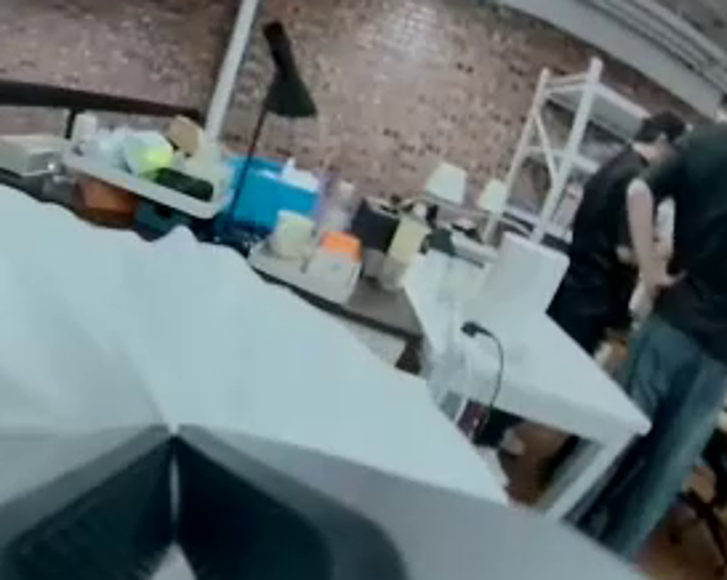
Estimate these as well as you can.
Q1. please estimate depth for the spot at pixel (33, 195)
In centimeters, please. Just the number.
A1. 66.0

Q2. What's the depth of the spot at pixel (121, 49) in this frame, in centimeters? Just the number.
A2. 233.8

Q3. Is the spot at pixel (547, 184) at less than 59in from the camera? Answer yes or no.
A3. no

